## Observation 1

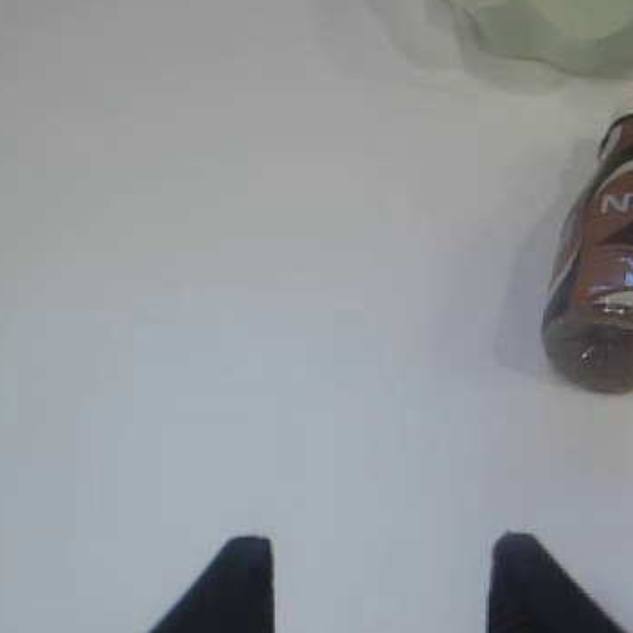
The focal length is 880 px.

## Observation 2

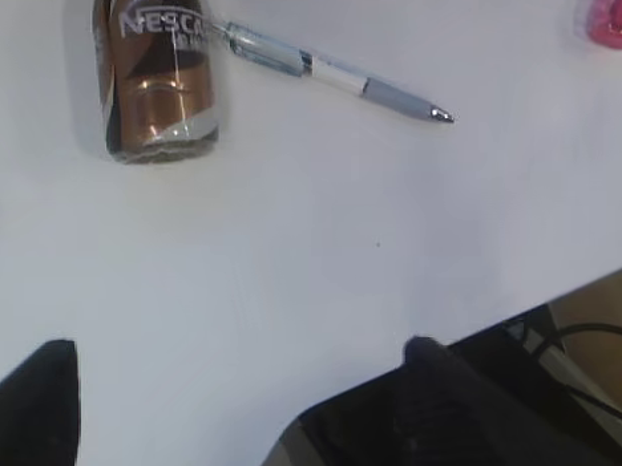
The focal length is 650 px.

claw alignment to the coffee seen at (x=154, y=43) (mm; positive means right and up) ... -38, +36
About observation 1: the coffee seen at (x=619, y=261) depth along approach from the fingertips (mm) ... 260
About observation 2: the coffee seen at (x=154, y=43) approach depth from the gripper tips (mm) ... 220
